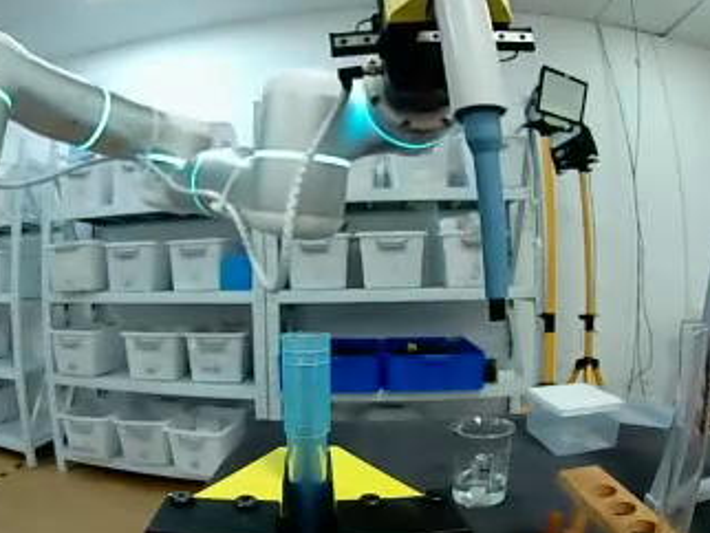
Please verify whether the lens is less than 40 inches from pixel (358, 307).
no
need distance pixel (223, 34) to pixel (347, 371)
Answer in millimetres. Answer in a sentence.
The distance separating pixel (223, 34) and pixel (347, 371) is roughly 2129 millimetres.
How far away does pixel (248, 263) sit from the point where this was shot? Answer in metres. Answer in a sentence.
From the lens, pixel (248, 263) is about 1.97 metres away.
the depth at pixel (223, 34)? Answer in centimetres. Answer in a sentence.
Relative to the camera, pixel (223, 34) sits at a depth of 254 centimetres.
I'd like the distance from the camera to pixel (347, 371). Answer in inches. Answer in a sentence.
From the viewpoint of this photo, pixel (347, 371) is 73 inches away.
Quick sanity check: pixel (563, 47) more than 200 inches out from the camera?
no
